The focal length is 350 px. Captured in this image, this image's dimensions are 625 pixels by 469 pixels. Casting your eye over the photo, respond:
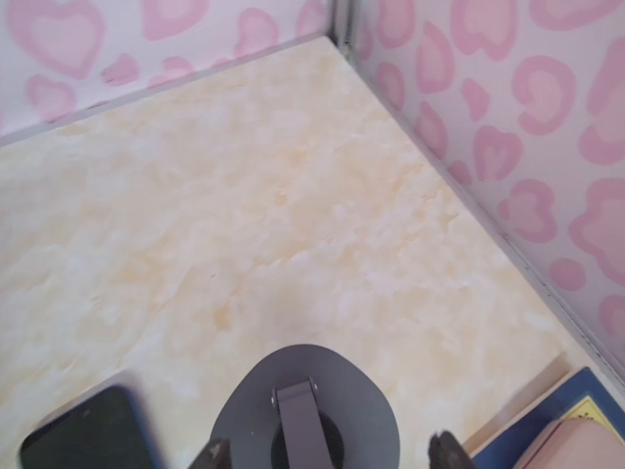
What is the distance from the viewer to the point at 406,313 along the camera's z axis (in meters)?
0.279

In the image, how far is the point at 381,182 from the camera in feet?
1.109

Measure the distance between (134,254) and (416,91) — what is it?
1.121 feet

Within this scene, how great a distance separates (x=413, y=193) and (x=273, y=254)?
0.145 m

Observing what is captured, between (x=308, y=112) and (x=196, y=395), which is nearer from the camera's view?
(x=196, y=395)

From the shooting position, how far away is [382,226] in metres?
0.316

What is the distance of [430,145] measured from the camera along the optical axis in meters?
0.425

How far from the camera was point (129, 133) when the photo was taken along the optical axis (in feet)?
1.163

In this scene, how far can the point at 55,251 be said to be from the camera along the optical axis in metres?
0.294

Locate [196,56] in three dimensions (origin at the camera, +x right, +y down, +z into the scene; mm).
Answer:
(-130, -187, 411)

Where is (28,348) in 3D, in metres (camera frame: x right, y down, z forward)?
(-0.207, 0.078, 0.257)

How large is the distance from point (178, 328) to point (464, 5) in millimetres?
359

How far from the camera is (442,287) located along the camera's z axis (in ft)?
0.952

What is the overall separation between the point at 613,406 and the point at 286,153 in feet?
1.067

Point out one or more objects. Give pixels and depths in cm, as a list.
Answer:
- grey round-based stand (255,402): 15.6 cm

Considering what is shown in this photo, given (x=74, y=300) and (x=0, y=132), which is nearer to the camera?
(x=74, y=300)

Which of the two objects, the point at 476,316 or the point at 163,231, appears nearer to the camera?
the point at 476,316

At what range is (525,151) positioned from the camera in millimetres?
323
